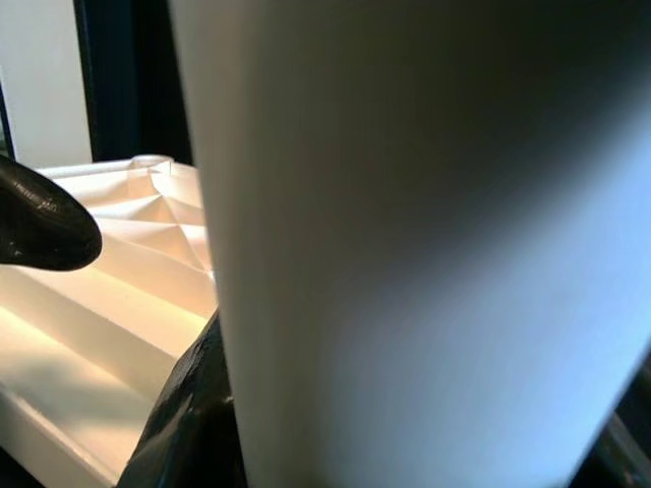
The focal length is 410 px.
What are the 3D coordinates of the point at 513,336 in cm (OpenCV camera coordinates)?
(2.5, 1.3, 5.5)

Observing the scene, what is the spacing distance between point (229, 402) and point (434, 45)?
0.188 ft

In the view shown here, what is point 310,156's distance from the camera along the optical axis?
0.049 m

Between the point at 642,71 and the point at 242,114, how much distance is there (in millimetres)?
46

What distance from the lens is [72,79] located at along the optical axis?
84.5 centimetres

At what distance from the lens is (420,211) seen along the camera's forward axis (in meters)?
0.049

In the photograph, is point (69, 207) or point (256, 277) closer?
point (256, 277)

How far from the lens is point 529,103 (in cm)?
4.5

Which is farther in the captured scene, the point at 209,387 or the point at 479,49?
the point at 209,387

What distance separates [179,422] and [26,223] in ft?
0.197

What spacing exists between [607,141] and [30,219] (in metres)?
0.106

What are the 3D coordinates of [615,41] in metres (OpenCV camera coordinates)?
(0.031, -0.021, 0.043)

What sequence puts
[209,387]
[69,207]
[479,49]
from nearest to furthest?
1. [479,49]
2. [209,387]
3. [69,207]

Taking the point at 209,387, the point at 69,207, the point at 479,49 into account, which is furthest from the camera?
the point at 69,207

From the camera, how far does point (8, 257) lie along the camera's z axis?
9.0cm

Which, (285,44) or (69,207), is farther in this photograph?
(69,207)

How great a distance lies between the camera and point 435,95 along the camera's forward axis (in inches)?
1.76

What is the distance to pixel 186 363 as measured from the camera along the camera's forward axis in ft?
0.230

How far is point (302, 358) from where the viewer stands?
57 millimetres

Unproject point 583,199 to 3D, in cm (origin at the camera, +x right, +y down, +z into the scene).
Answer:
(3.1, -0.5, 5.0)

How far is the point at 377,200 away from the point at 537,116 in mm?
20

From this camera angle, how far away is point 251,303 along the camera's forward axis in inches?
2.37

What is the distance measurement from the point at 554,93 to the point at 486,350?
3.3 cm
